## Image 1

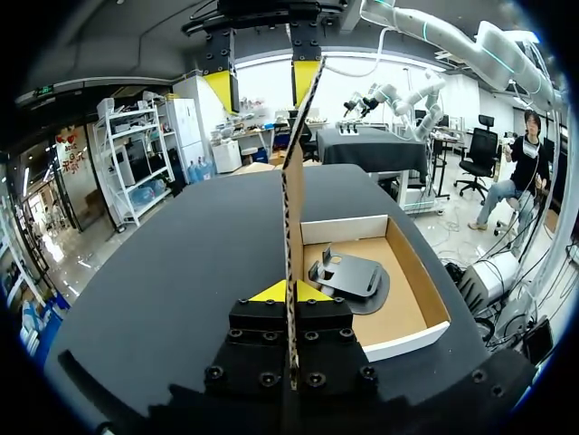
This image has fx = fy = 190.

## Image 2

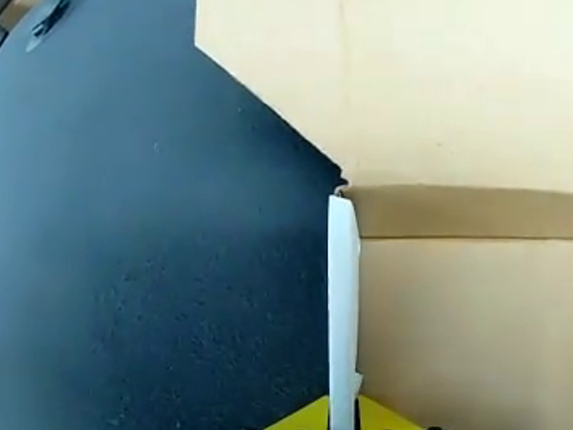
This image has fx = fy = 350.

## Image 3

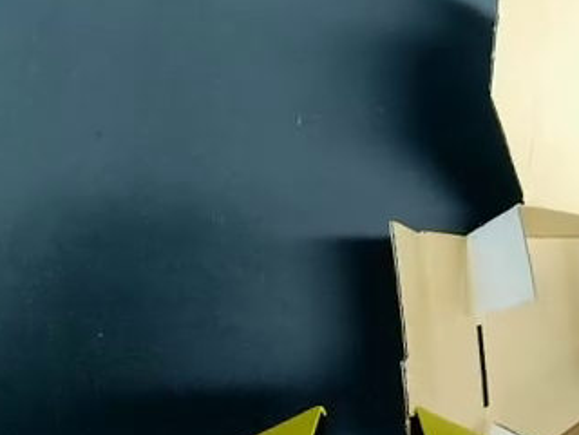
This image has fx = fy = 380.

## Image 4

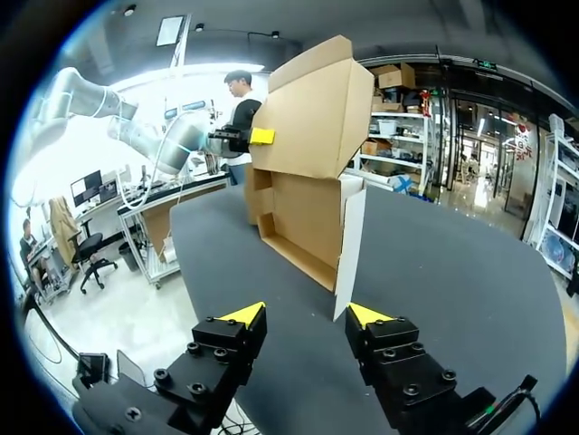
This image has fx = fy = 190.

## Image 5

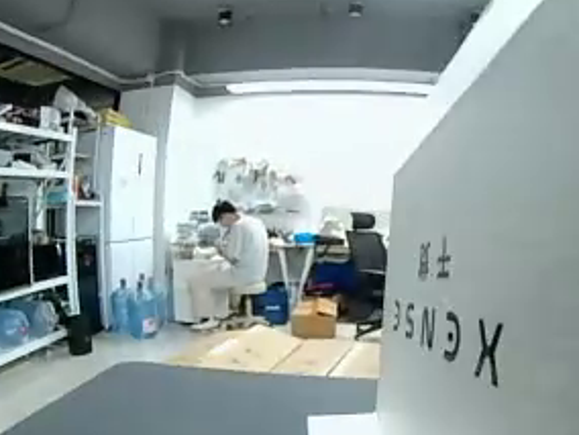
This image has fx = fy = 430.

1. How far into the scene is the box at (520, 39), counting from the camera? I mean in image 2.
Looks like 0.057 m.
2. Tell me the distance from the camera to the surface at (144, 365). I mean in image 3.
0.124 m, roughly.
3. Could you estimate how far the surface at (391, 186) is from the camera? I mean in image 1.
1.552 m.
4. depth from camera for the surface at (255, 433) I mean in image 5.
Around 0.490 m.
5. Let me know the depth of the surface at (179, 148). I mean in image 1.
Estimated at 3.303 m.
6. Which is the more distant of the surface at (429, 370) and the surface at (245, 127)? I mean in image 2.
The more distant is the surface at (245, 127).
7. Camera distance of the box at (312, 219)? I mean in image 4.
It's about 0.280 m away.
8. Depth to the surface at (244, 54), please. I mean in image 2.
It's about 0.078 m away.
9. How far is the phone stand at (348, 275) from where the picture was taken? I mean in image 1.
Approximately 0.207 m.
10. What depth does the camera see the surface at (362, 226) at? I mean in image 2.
Roughly 0.107 m from the viewpoint.
